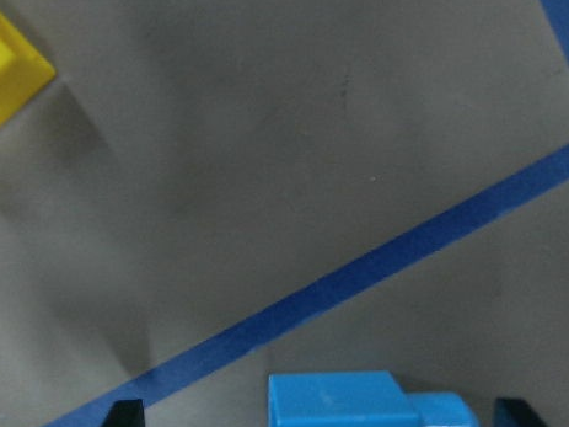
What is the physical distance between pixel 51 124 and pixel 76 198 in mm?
23

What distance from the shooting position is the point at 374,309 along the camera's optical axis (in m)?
0.176

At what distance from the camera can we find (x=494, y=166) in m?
0.174

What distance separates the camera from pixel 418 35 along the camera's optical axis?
16.9 centimetres

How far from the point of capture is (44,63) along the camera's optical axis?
0.514ft

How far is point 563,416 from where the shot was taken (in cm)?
18.5

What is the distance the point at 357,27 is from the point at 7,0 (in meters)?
0.101

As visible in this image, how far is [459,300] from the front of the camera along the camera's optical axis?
7.01 inches

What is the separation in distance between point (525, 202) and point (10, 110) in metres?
0.154

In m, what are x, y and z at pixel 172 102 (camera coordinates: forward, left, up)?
(0.166, 0.033, 0.032)

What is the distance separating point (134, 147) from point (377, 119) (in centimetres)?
7.3

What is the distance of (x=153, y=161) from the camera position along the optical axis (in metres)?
0.167

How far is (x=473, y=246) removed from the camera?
0.176 meters

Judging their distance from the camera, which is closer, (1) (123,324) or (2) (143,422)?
(2) (143,422)

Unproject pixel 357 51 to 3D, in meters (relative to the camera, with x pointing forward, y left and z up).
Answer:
(0.168, -0.021, 0.048)

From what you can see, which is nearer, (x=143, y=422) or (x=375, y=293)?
(x=143, y=422)

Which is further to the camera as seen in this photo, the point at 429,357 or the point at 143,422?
the point at 429,357

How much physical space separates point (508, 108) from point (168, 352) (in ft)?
0.417

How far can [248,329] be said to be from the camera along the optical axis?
0.571 ft

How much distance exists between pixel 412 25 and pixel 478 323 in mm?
94

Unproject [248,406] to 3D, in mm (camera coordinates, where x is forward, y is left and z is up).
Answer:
(177, 11, -60)
